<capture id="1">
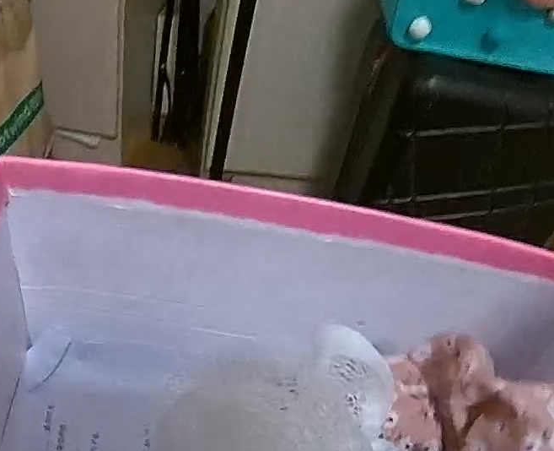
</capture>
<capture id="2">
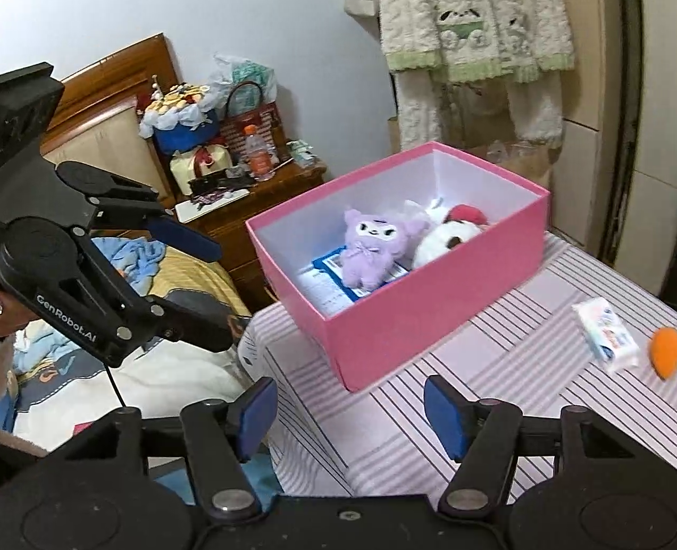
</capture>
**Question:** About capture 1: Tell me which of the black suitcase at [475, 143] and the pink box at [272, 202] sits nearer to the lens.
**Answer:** pink box

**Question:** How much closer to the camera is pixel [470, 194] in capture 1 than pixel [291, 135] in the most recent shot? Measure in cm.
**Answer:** 58

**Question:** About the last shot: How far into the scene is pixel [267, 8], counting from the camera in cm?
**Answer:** 116

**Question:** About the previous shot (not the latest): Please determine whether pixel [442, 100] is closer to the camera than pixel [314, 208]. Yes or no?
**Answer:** no

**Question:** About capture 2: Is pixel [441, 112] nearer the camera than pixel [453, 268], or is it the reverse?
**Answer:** pixel [453, 268]

